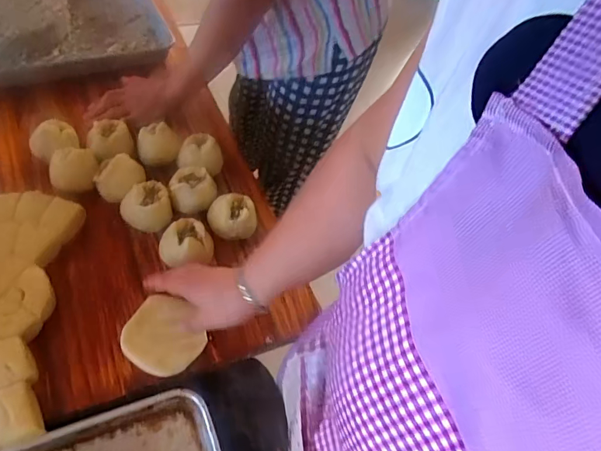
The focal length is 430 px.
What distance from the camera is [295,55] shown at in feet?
2.78

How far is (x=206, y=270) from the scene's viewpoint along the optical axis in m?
0.55

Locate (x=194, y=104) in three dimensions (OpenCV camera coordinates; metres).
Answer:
(-0.200, -0.225, 0.775)

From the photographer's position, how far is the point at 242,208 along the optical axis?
65.5 cm

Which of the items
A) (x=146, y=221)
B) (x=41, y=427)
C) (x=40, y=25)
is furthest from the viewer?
(x=40, y=25)

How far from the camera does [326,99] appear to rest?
35.56 inches

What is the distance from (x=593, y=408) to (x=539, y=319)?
3.2 centimetres

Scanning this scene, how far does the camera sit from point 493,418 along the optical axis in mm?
180

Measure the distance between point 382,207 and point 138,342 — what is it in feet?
1.29

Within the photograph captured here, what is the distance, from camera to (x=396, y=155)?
0.28m

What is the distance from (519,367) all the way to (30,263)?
563 mm

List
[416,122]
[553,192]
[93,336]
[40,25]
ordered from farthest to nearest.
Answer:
[40,25]
[93,336]
[416,122]
[553,192]

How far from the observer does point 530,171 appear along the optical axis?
18.7 centimetres

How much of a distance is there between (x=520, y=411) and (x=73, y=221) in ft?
1.87

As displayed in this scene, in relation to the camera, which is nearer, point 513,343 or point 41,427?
point 513,343

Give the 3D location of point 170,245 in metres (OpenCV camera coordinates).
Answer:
(-0.185, 0.028, 0.585)

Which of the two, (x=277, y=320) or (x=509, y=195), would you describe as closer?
(x=509, y=195)

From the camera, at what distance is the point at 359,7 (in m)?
0.80

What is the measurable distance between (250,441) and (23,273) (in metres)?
0.38

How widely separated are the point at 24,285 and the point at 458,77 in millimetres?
537

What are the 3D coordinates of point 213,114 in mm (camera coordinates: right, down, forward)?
(-169, -212, 799)

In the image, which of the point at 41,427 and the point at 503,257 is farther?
the point at 41,427

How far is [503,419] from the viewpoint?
17.9cm
